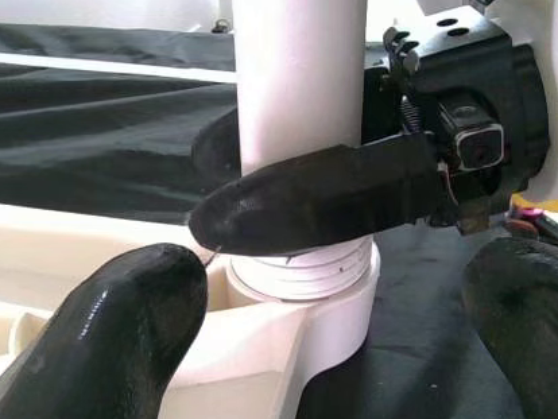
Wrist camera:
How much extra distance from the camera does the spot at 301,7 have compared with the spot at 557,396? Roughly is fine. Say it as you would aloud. Seven centimetres
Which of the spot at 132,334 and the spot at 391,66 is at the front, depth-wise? The spot at 132,334
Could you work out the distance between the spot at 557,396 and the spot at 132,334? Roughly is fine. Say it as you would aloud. Six centimetres
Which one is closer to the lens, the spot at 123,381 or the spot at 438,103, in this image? The spot at 123,381
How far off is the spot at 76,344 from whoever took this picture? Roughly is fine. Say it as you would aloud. Six centimetres
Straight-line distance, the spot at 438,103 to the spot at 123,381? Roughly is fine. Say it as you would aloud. Eleven centimetres
